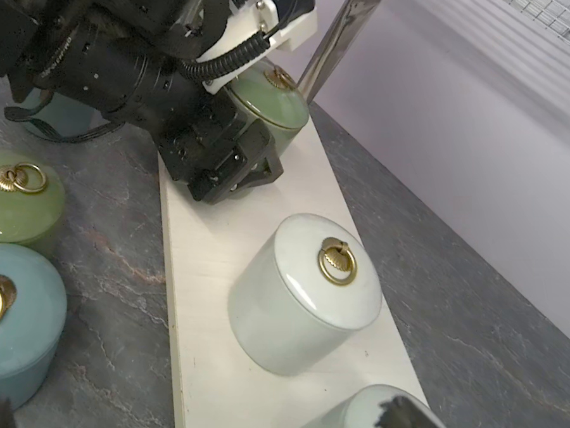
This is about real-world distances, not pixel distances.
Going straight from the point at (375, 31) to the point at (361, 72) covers 5.6 cm.
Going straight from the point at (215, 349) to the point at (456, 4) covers 51.7 cm.
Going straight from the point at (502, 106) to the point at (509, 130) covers 3.0 cm.
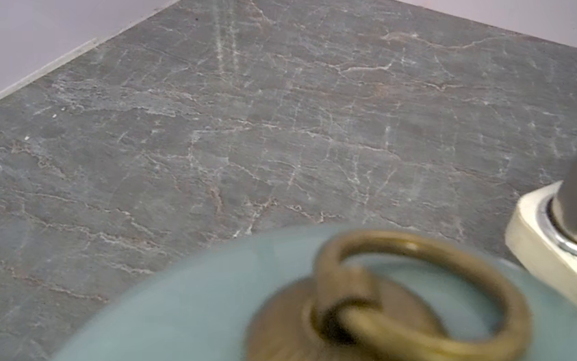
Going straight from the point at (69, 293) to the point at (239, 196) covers 9.3 cm.
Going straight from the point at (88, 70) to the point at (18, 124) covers 6.8 cm.
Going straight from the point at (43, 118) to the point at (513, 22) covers 40.6 cm.
